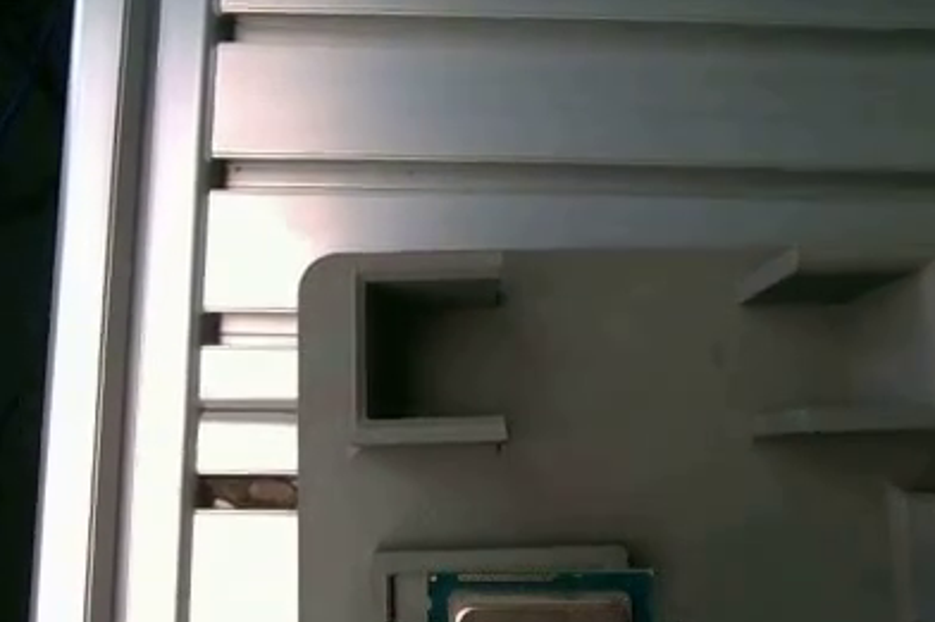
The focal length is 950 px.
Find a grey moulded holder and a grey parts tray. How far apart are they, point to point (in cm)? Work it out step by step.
Grey moulded holder: pixel (850, 332), depth ~ 22.9 cm
Grey parts tray: pixel (893, 468), depth ~ 22.8 cm
Offset in the image plane ~ 3.4 cm
Depth offset = 22.9 - 22.8 = 0.1 cm
Distance = sqrt(offset in the image plane**2 + depth offset**2) = sqrt(3.4**2 + 0.1**2) = 3.4 cm
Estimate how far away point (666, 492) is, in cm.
22.5
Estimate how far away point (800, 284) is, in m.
0.21
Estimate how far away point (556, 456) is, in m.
0.23
